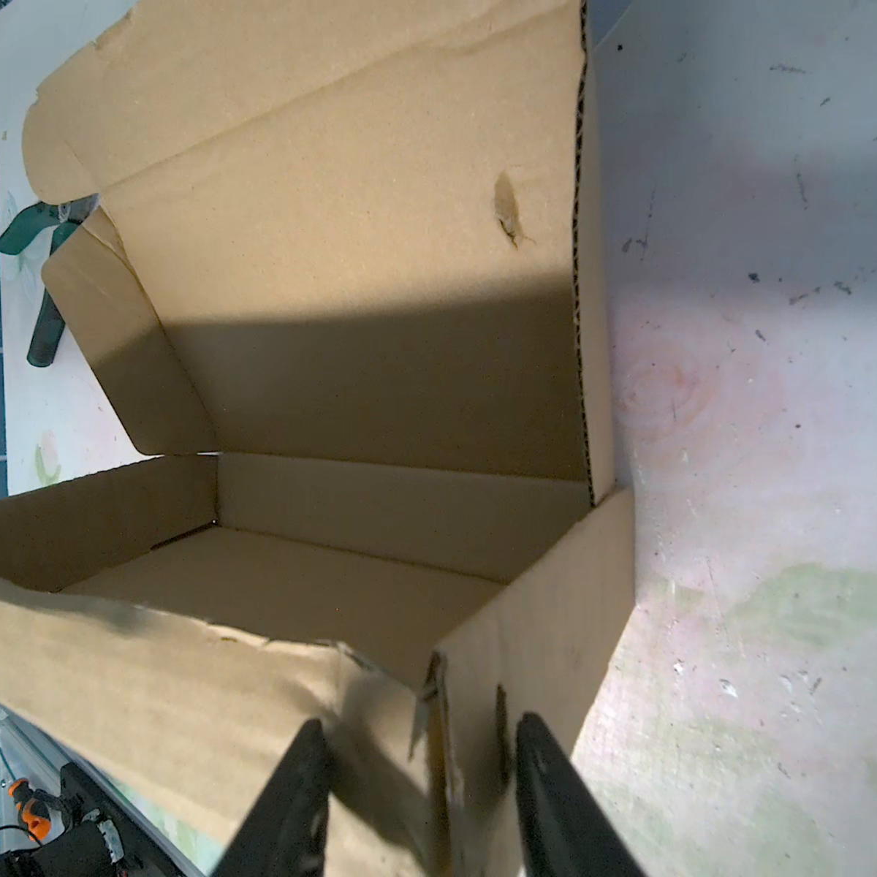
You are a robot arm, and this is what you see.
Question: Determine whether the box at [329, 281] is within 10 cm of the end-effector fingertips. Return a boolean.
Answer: False

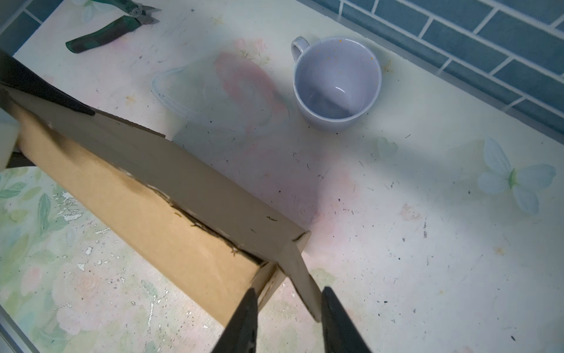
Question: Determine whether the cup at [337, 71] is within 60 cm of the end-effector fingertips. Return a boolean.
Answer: True

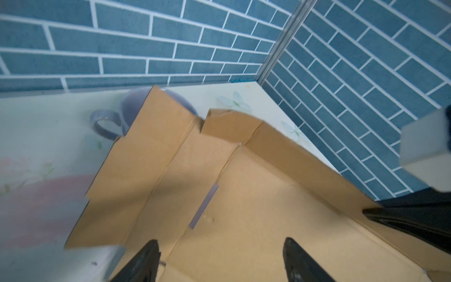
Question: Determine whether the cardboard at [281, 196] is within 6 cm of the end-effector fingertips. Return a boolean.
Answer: False

